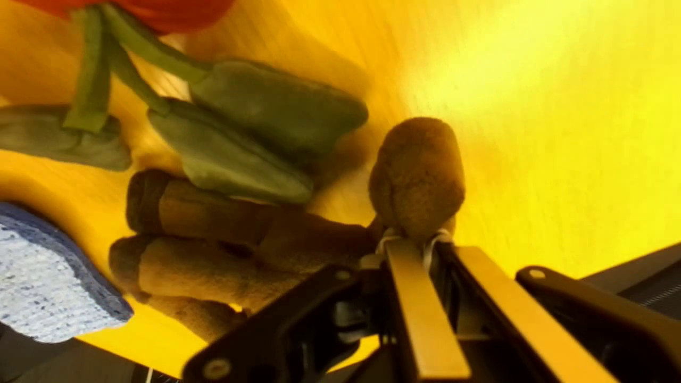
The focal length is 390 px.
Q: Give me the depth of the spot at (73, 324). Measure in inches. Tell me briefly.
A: Somewhere near 9.8 inches.
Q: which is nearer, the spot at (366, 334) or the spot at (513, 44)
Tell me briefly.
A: Looks like the spot at (366, 334).
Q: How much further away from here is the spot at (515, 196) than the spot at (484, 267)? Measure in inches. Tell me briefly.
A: 5.2 inches farther.
